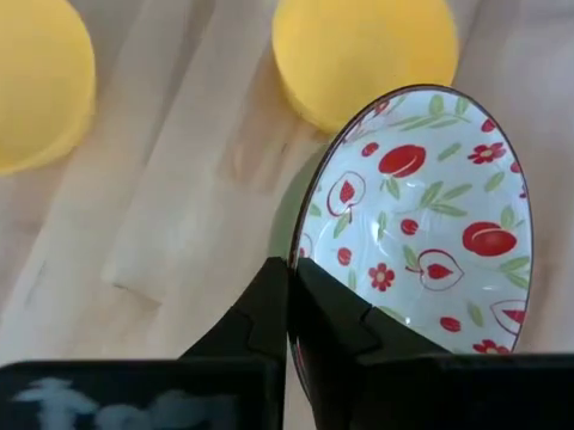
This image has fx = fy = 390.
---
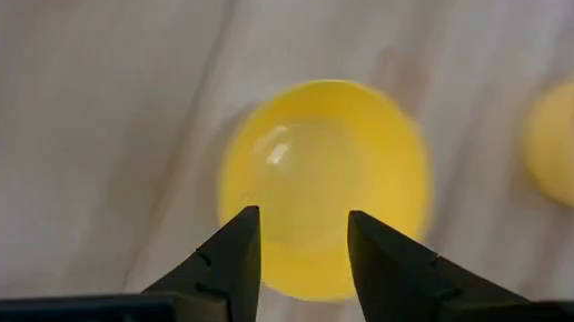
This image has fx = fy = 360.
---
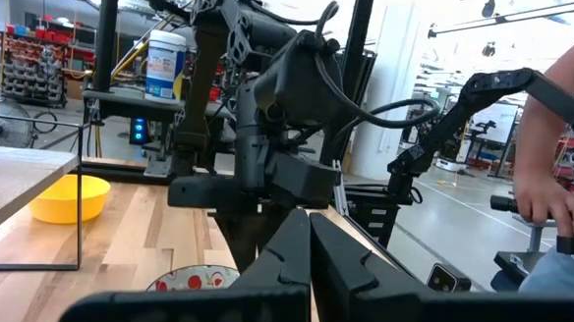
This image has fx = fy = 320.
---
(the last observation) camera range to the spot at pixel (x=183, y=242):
49.8 cm
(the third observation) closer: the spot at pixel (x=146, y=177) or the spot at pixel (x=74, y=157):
the spot at pixel (x=74, y=157)
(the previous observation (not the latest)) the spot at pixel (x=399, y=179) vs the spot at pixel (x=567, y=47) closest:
the spot at pixel (x=399, y=179)
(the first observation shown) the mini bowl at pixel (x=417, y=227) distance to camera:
16.5 cm
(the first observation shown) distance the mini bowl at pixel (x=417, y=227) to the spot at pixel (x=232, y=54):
18.5 cm
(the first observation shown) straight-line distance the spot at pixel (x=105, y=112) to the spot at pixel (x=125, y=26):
6.2 cm
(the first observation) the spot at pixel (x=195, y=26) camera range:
26.8 cm
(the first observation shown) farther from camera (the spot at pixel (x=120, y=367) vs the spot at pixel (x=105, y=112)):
the spot at pixel (x=105, y=112)
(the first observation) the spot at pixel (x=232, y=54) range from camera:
27.2 cm
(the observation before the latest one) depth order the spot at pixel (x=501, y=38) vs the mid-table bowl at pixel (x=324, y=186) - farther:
the spot at pixel (x=501, y=38)
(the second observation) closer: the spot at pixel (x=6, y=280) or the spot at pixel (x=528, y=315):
the spot at pixel (x=528, y=315)
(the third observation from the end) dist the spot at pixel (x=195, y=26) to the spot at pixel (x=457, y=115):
20.1 cm
